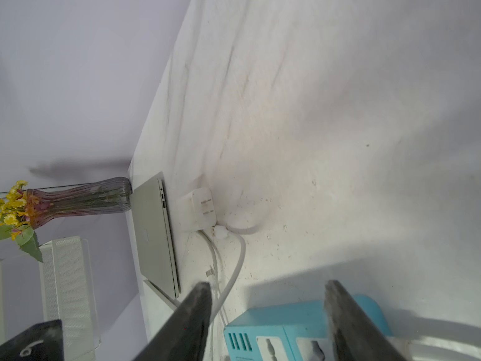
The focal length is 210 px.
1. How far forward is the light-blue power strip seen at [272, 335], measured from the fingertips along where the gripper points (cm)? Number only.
2.8
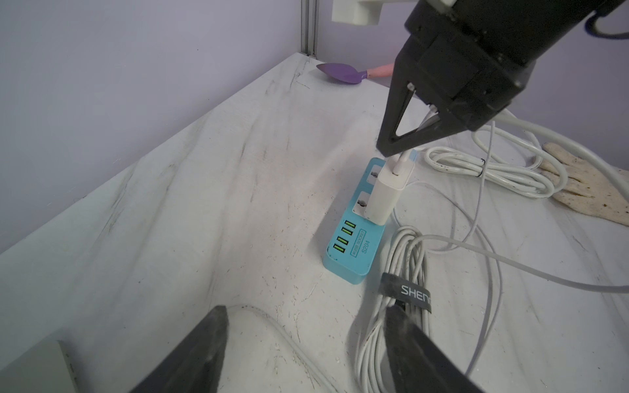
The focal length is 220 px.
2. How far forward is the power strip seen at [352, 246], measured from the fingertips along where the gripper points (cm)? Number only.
13.0
